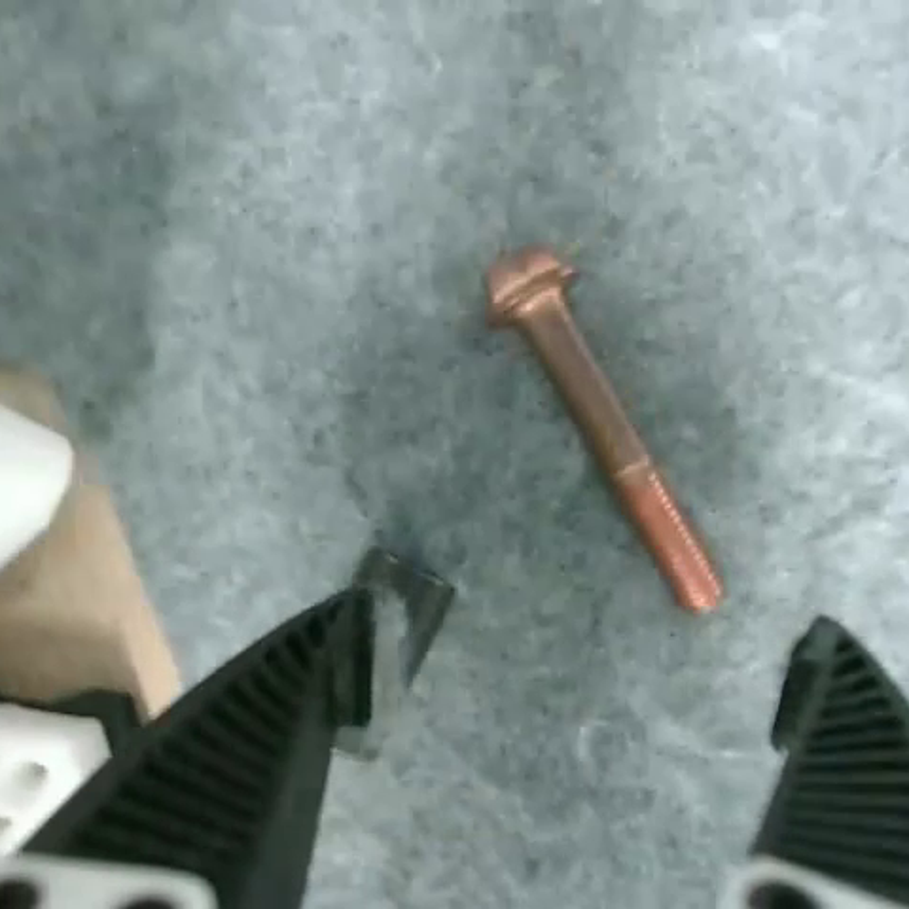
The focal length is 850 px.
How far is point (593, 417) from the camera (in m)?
0.154
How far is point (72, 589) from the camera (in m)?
0.158
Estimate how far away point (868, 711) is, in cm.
10.1
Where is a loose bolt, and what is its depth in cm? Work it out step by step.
Pixel: (603, 427)
Endpoints: (512, 255), (680, 605)
Size in the image = √((680 - 512)² + (605 - 255)²) = 388 px
Actual size ≈ 7.0 cm
Depth = focal length × actual size / size in the image = 850 × 7.0 / 388 = 15.3 cm
